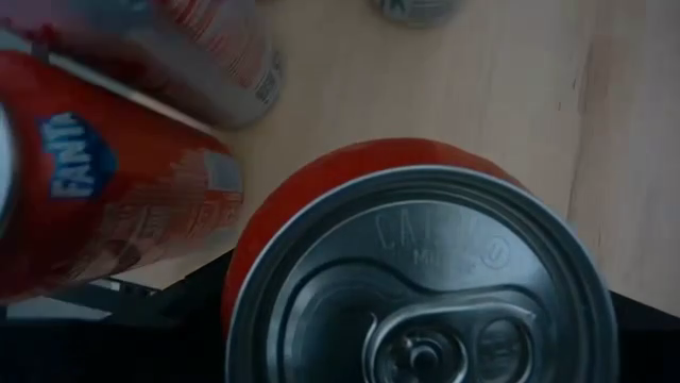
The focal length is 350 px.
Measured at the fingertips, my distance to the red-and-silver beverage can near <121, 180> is 7.4 cm.
